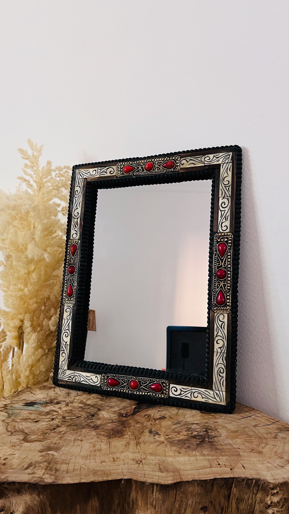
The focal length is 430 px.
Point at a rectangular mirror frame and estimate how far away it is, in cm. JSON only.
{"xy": [219, 312], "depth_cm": 60.8}
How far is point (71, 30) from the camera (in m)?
0.835
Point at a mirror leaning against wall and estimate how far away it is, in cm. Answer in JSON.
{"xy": [154, 278], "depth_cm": 66.7}
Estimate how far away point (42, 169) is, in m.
0.761
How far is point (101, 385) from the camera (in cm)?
64.8
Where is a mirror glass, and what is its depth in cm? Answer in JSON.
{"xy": [148, 271], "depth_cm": 67.2}
